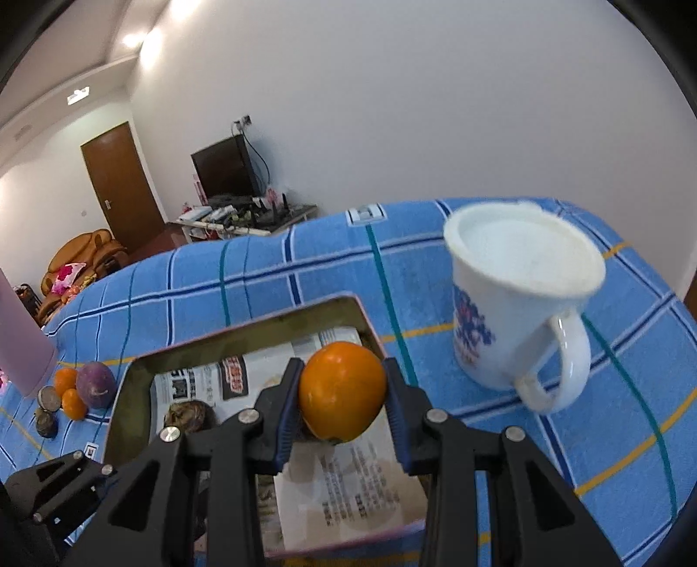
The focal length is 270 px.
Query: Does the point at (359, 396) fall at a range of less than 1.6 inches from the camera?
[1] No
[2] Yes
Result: 1
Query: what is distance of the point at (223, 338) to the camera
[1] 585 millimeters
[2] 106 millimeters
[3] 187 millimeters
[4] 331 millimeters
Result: 3
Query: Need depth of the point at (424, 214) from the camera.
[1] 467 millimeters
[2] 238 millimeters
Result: 2
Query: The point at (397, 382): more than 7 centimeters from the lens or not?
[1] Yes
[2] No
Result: 1
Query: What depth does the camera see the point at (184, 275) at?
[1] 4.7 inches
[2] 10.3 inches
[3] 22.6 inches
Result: 2
